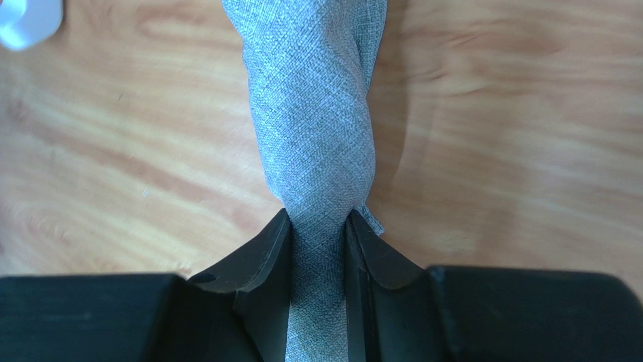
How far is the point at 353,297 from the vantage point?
3.29 inches

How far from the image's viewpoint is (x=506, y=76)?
0.119 meters

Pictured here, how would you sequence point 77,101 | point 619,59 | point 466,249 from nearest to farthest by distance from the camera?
point 619,59 → point 466,249 → point 77,101

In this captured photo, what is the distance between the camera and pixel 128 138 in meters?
0.214

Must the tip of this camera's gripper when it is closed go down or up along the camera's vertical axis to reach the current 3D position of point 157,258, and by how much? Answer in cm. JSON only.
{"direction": "down", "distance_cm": 3.9}

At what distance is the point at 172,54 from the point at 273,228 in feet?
0.422

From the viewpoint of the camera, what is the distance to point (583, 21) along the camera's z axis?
0.107m

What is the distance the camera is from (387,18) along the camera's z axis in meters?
0.132

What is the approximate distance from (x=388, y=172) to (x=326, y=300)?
0.201 feet

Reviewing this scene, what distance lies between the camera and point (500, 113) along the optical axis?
123 millimetres

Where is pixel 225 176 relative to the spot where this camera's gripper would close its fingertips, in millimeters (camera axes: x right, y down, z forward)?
(-52, -19, 37)

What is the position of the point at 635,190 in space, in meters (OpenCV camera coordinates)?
(0.110, 0.004, 0.111)

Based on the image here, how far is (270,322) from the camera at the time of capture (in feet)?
0.260

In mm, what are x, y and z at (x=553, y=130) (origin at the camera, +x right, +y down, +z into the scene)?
(86, -18, 117)

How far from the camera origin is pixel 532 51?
0.114 meters

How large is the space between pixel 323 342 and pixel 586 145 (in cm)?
12.1

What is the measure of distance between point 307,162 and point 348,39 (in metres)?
0.049

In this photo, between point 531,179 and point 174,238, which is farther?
point 174,238

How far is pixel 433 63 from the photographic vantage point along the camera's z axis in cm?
12.8

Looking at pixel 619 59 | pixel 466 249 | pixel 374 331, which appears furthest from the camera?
pixel 466 249

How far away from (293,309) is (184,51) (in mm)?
148

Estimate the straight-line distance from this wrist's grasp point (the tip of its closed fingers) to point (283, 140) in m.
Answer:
0.044

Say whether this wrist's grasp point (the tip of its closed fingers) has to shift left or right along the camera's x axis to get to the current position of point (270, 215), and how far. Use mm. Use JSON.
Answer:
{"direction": "left", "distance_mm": 26}

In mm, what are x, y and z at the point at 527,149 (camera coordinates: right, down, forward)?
(80, -12, 122)

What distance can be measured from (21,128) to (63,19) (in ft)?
0.372

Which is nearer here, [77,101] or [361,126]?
[361,126]

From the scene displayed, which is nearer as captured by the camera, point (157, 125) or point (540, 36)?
point (540, 36)
